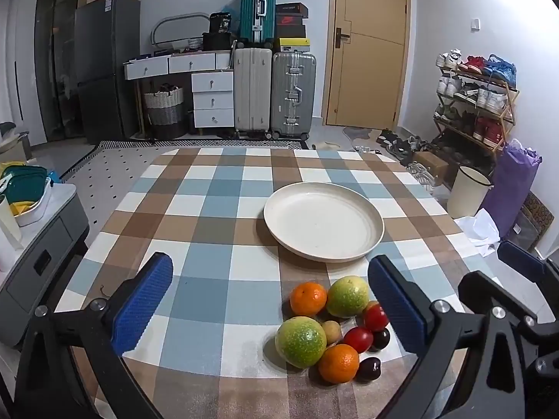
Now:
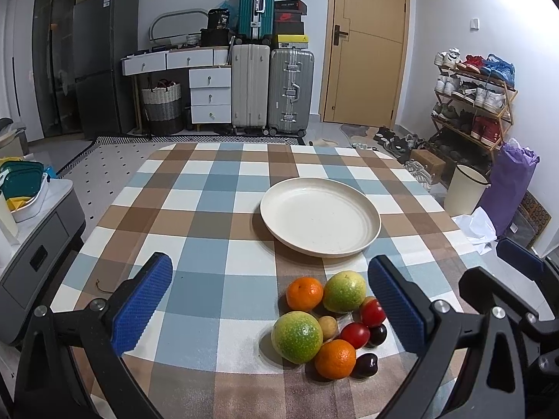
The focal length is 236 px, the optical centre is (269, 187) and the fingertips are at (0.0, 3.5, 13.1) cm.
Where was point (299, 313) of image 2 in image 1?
[303, 318]
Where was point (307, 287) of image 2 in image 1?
[311, 292]
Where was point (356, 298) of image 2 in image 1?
[360, 302]
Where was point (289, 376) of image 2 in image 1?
[292, 380]
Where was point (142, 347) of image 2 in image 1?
[143, 349]
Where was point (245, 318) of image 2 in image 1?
[248, 323]
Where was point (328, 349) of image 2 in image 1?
[331, 354]
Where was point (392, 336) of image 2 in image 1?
[395, 340]
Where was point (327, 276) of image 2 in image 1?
[330, 281]
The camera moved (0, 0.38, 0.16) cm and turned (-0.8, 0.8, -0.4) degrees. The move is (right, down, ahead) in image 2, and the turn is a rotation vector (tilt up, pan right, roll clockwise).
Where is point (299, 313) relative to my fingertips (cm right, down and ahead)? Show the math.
Same point in image 1: (303, 318)
Lens distortion: too large to triangulate
Depth ≈ 22.0 cm
Right of the camera ≈ 3.1 cm
Down from the camera ≈ 13.1 cm
From the fingertips = (right, down, depth) − fingertips = (3.1, 13.1, 22.0) − (0.0, 3.5, 13.1) = (3.1, 9.6, 8.9) cm
If I closed now, would that point be between the fingertips? no
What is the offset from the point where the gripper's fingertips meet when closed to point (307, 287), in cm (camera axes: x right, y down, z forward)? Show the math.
Same point in image 1: (311, 292)
Lens distortion: small
With the camera's turn undone = (311, 292) rotated by (0.8, -0.8, 0.4) degrees = (307, 288)
Disparity in y = 288 − 287 = 1 px, too small to triangulate
Depth ≈ 27.2 cm
Right of the camera ≈ 4.7 cm
Down from the camera ≈ 12.4 cm
From the fingertips = (right, down, depth) − fingertips = (4.7, 12.4, 27.2) − (0.0, 3.5, 13.1) = (4.7, 8.9, 14.1) cm
If I closed now, would that point be between the fingertips? no
